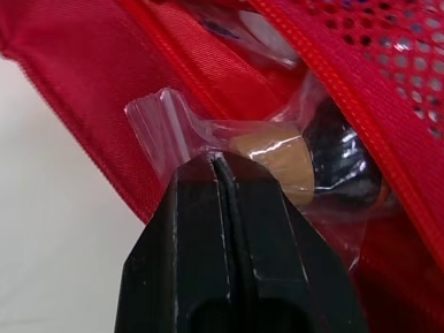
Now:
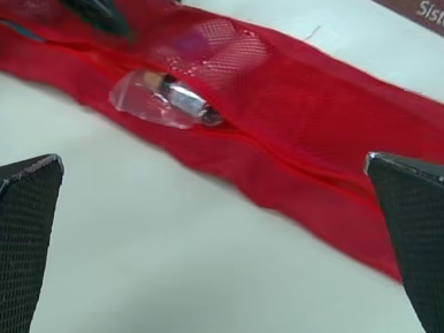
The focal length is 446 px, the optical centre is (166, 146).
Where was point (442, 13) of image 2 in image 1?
out of view
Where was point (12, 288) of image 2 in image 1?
on the gripper
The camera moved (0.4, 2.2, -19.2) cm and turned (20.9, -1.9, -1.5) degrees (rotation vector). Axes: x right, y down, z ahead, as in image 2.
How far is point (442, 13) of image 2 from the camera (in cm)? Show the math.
In image 1: out of view, so can't triangulate
Depth ≈ 45.5 cm
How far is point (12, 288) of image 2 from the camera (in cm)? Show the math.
In image 1: it moves with the camera, so can't triangulate
Depth ≈ 7.2 cm
